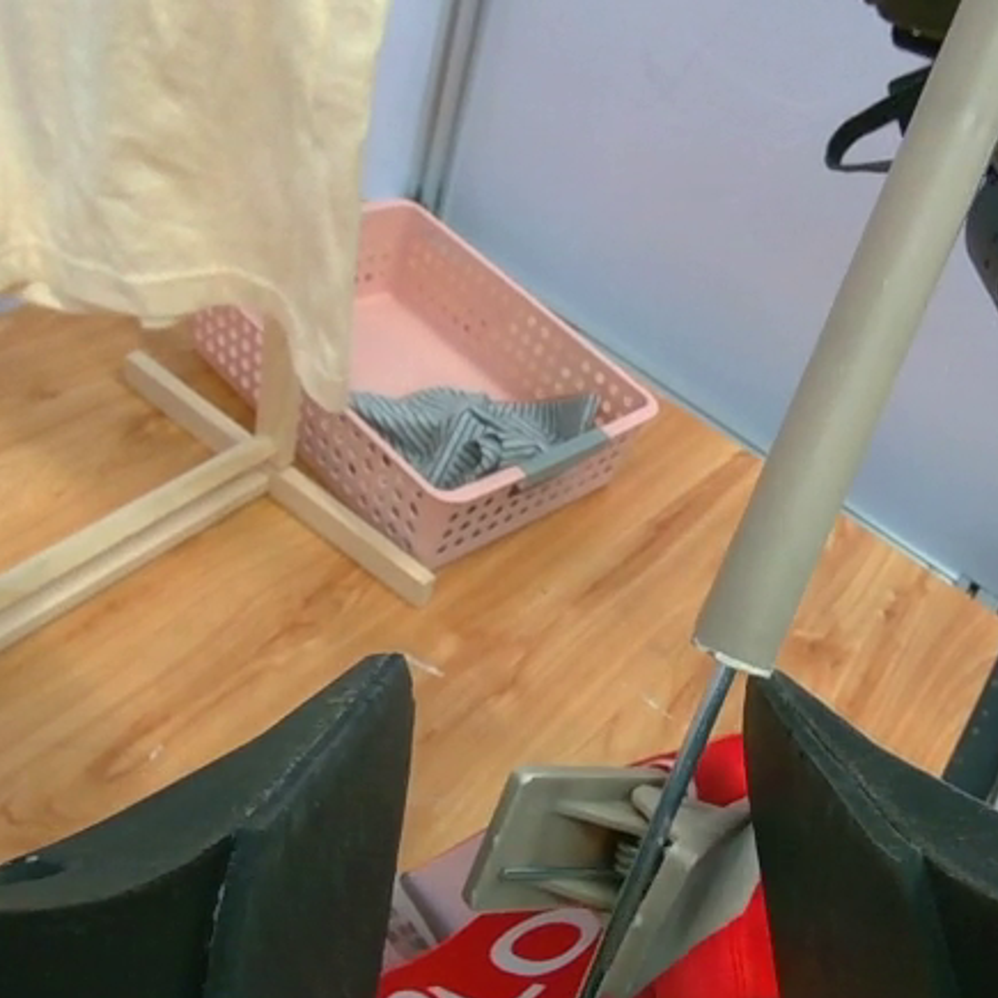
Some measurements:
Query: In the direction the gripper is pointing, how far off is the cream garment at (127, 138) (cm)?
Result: 26.8 cm
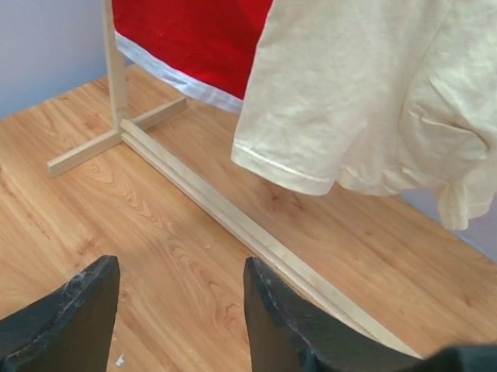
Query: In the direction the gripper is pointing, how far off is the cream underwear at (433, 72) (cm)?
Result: 17.1 cm
